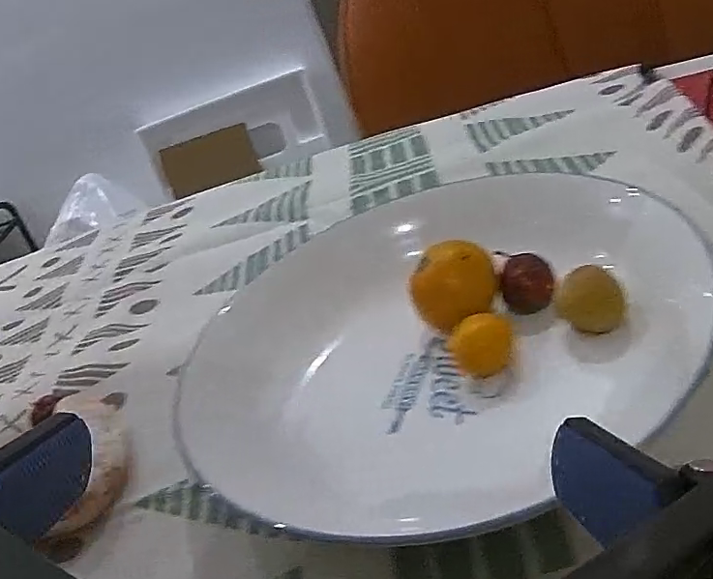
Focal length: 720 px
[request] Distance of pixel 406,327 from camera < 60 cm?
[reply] Yes.
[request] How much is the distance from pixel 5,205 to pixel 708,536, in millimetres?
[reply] 2114 mm.
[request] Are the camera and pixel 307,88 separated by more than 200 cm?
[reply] No.
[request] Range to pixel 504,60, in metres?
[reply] 0.744 m.
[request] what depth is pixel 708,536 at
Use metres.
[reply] 0.074 m.
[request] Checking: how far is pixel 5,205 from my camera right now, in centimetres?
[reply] 189.2 cm.
